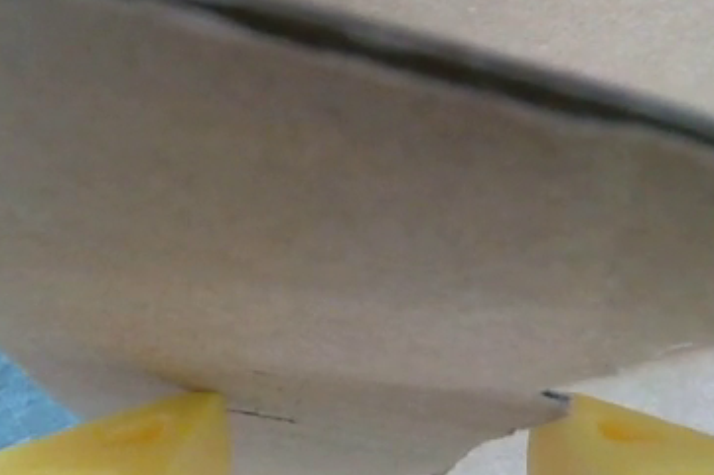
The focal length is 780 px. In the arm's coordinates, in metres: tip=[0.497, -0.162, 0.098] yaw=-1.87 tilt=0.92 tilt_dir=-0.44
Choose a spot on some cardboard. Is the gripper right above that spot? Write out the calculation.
Cardboard: pixel (373, 233)
Spot straight below the gripper: (377, 428)
Offset right in the image ≈ -0.007 m
Offset up in the image ≈ 0.009 m
Image right, in the arm's axes = (cos(yaw), sin(yaw)) = (cos(-1.87), sin(-1.87)) = (-0.295, -0.956)
Image up, in the arm's axes = (-sin(yaw), cos(yaw)) = (0.956, -0.295)
Move = offset right × image right + offset up × image up = -0.007 × (-0.295, -0.956) + 0.009 × (0.956, -0.295) = (0.011, 0.004) m
New position = tip + move = (0.497, -0.162) + (0.011, 0.004) = (0.508, -0.158) m
Distance to move = √(0.011² + 0.004²) = 0.012 m
Lined up (within 0.02 m)? 0.012 < 0.02, so yes
